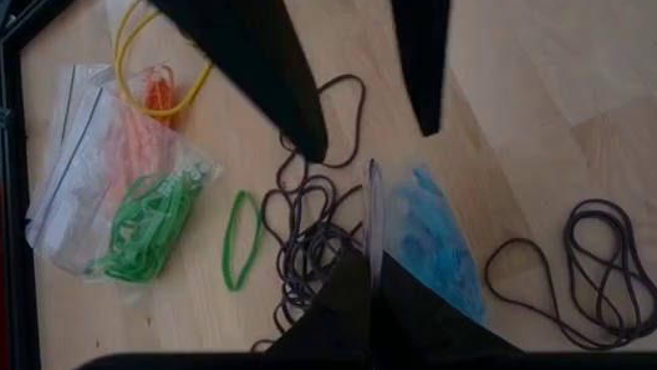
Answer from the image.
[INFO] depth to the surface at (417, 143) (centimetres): 26.9
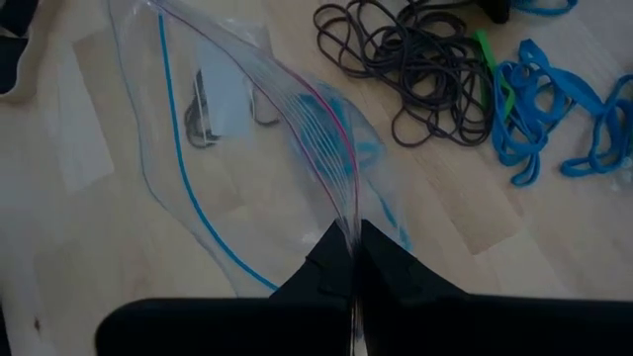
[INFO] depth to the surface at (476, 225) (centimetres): 22.6
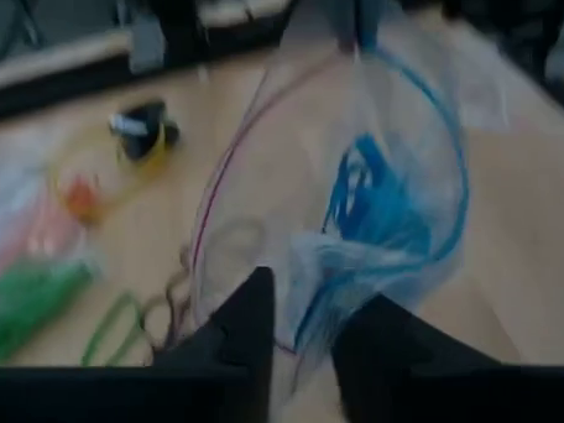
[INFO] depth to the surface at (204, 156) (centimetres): 43.3
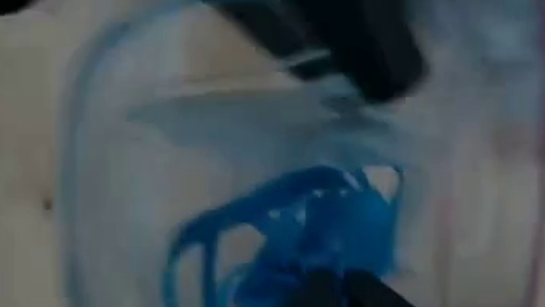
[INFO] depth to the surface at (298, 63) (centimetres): 7.3
